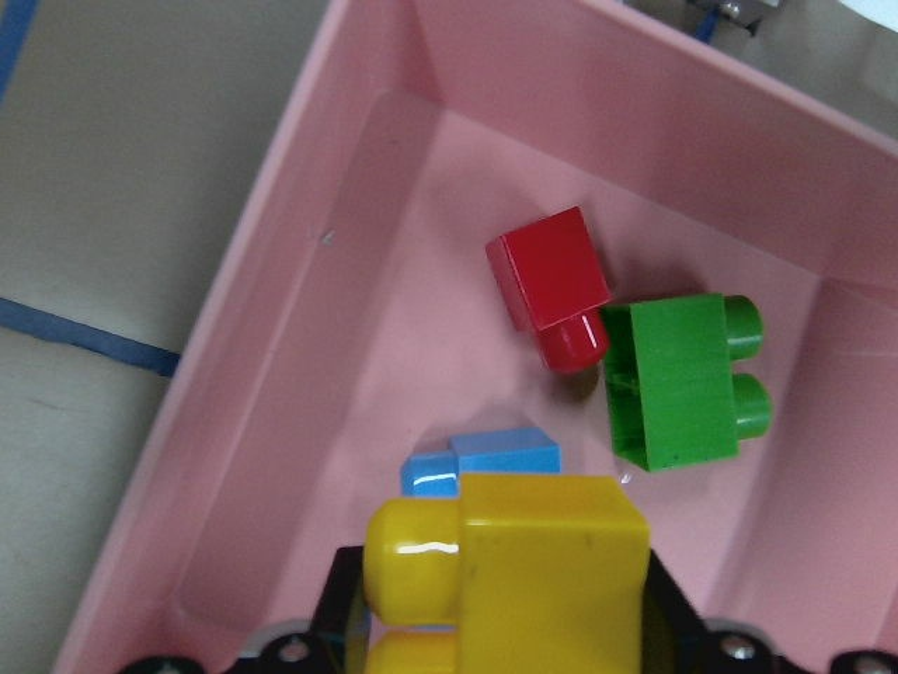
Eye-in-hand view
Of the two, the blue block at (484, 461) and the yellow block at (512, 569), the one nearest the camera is the yellow block.
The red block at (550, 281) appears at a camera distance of 234 mm.
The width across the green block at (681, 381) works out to 56 mm.
